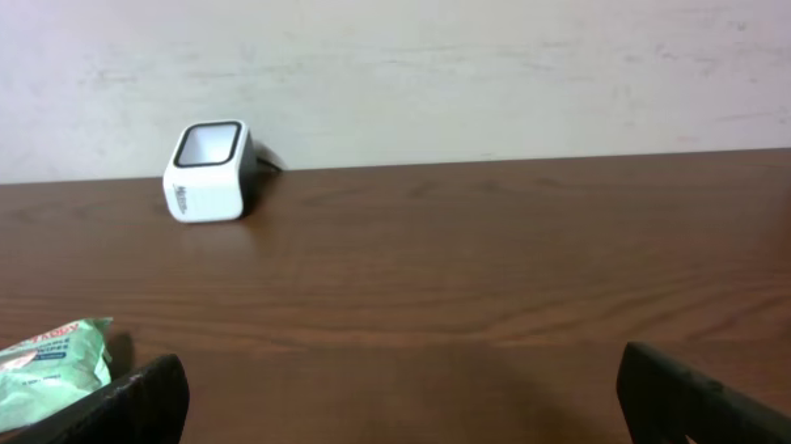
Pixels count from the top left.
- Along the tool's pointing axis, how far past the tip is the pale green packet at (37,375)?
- 0.137 meters
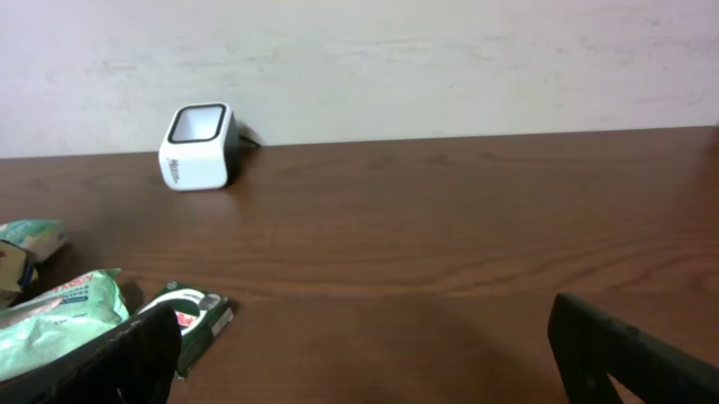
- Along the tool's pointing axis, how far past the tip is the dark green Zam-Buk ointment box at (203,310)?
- 0.150 meters
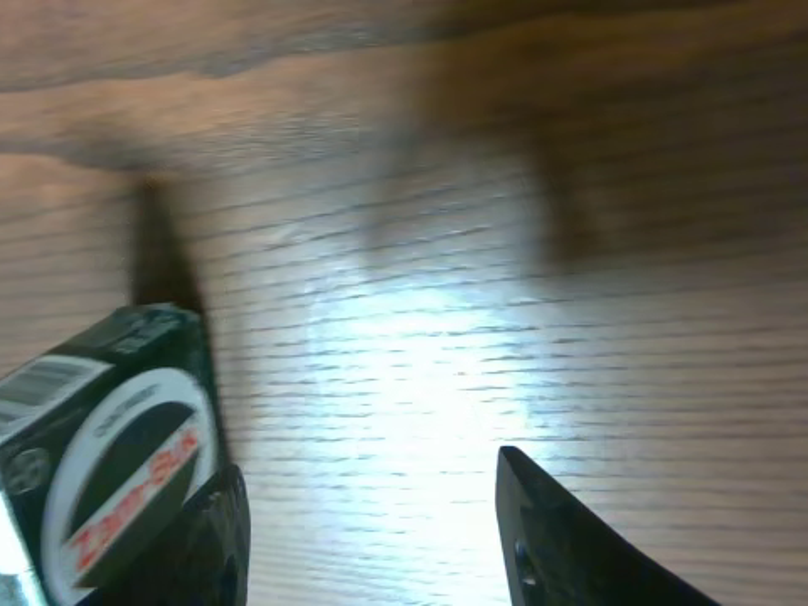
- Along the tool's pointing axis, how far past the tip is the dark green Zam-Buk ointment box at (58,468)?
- 0.006 meters
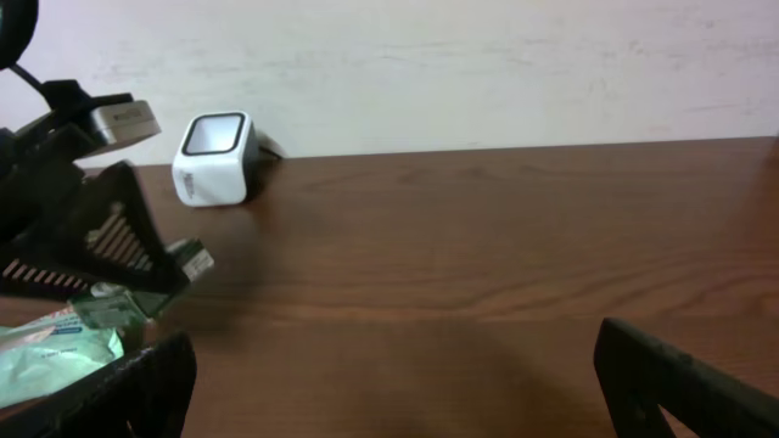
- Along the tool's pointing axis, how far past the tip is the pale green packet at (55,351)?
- 0.136 meters
